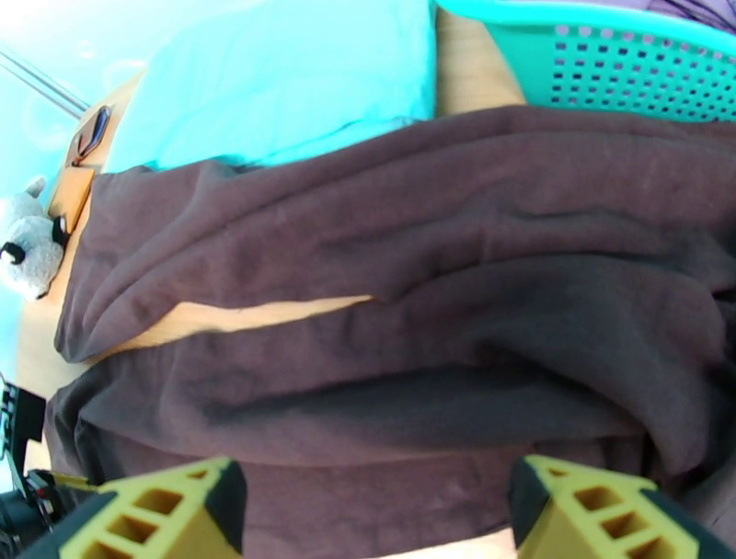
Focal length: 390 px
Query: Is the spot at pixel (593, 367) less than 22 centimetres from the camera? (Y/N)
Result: Y
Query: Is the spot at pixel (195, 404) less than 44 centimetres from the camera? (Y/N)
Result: Y
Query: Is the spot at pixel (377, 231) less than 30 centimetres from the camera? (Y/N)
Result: Y
